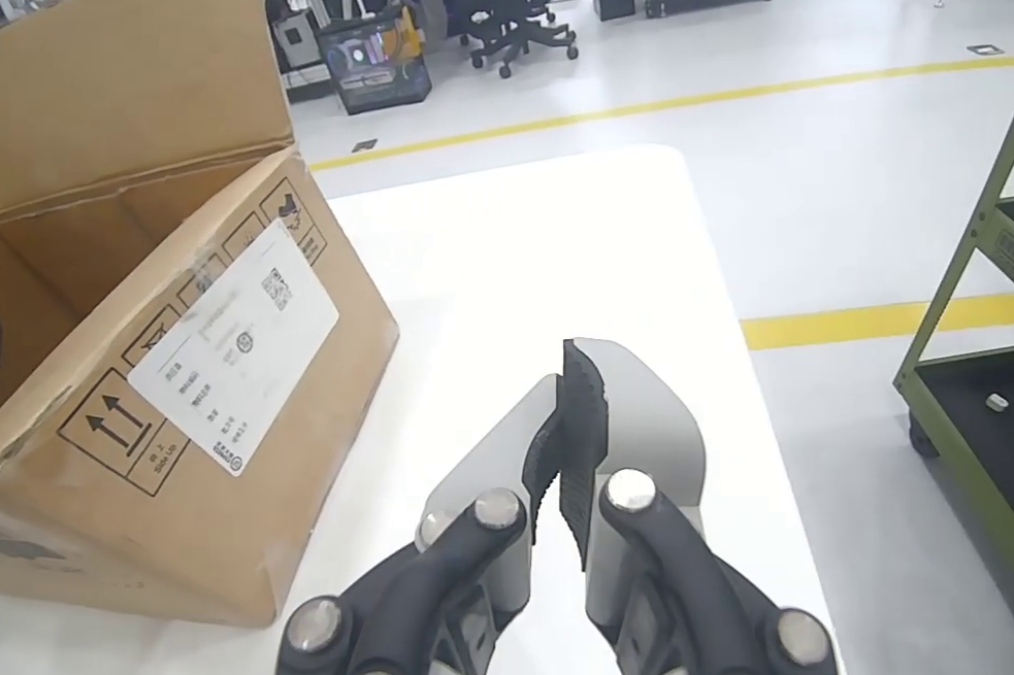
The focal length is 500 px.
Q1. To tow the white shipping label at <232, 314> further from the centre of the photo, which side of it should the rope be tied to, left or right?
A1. left

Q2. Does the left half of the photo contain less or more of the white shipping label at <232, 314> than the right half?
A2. more

